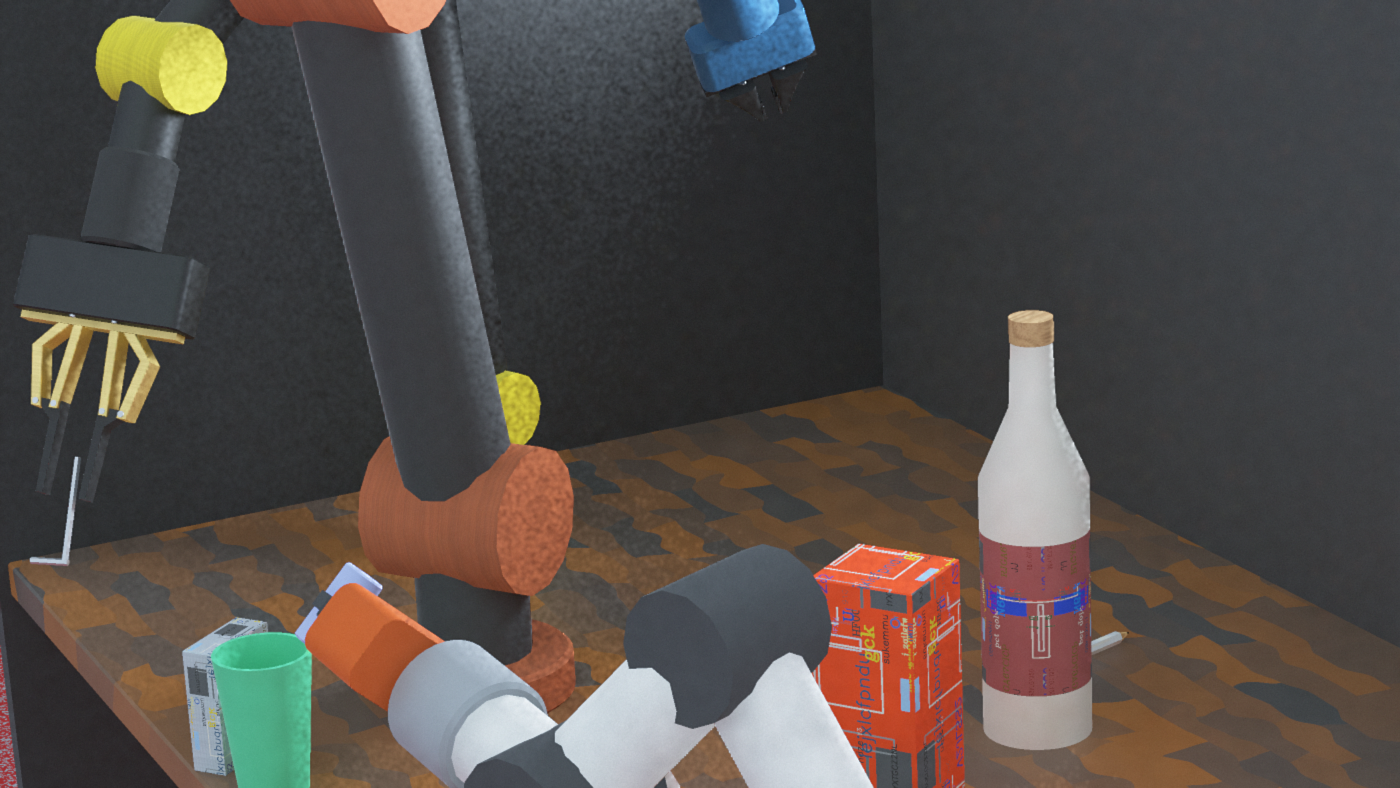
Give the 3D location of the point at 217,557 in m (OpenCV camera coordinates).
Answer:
(-0.399, 0.135, 2.695)

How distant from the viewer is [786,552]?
174.9cm

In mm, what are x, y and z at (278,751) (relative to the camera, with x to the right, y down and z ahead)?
(-285, 242, 2209)

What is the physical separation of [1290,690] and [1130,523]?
0.36m

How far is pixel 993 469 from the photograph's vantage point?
7.264 feet

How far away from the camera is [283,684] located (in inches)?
86.30

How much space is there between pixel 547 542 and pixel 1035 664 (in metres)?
0.36

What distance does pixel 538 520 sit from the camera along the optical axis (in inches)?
91.66

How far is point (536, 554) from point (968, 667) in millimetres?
333

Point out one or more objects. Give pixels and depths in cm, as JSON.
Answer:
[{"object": "bottle", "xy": [1035, 560], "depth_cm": 221.0}]

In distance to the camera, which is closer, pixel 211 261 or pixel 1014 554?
pixel 1014 554

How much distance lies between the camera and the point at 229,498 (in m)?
2.78

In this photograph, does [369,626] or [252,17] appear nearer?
[369,626]

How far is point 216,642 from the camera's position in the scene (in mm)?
2270

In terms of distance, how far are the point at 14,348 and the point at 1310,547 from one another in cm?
105.1

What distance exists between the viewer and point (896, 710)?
2.04 meters

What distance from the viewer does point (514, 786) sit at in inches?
68.04

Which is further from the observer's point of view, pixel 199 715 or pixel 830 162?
pixel 830 162
